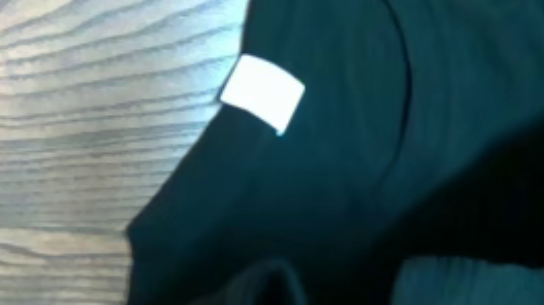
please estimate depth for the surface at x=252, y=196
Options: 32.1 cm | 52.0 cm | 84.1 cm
32.1 cm

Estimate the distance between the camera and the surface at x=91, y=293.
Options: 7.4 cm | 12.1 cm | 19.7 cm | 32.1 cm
32.1 cm

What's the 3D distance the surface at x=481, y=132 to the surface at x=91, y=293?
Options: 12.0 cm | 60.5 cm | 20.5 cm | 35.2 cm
20.5 cm

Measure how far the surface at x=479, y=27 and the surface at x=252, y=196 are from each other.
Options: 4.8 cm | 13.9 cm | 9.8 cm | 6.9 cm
13.9 cm

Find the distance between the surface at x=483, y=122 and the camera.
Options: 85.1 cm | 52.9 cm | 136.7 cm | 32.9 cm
32.9 cm

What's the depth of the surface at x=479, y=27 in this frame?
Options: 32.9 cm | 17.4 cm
32.9 cm

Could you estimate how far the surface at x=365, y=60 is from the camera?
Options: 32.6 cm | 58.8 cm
32.6 cm

